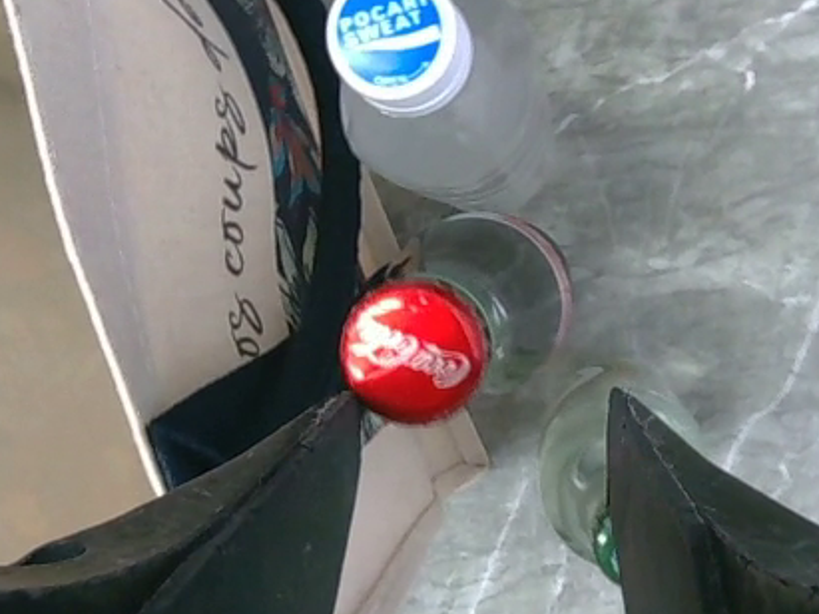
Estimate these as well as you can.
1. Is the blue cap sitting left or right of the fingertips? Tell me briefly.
left
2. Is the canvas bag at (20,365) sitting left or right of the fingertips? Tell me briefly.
left
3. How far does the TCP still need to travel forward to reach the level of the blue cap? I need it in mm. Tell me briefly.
Estimated 78mm.
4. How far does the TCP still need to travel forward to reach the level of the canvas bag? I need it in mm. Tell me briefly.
108mm in the pointing direction.
